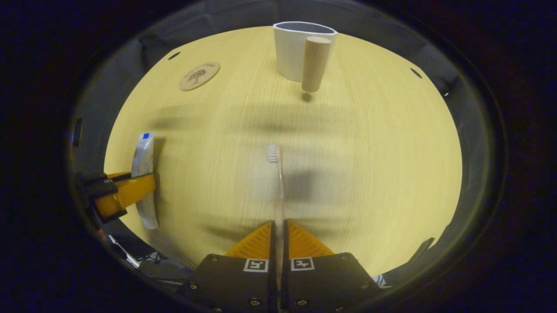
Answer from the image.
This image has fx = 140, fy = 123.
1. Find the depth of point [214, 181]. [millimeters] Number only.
153
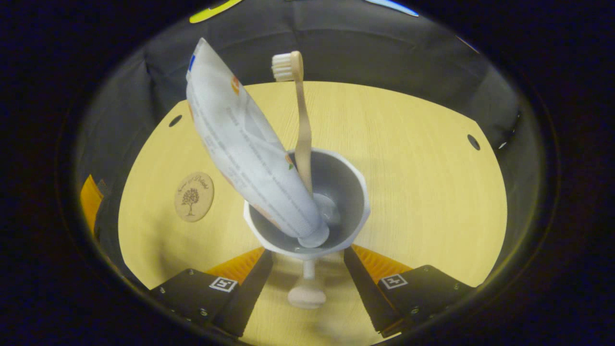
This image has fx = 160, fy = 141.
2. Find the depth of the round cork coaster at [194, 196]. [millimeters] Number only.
197
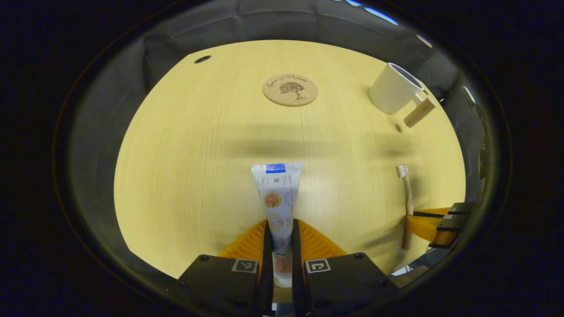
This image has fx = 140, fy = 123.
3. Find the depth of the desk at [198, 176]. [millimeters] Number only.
159
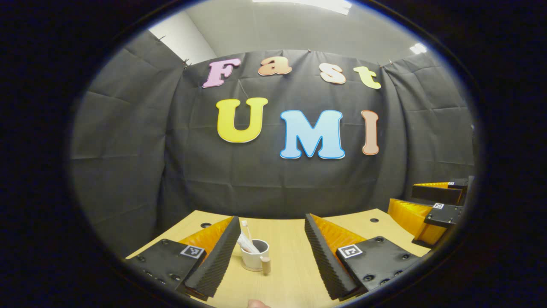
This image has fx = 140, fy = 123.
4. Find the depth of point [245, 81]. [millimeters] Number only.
783
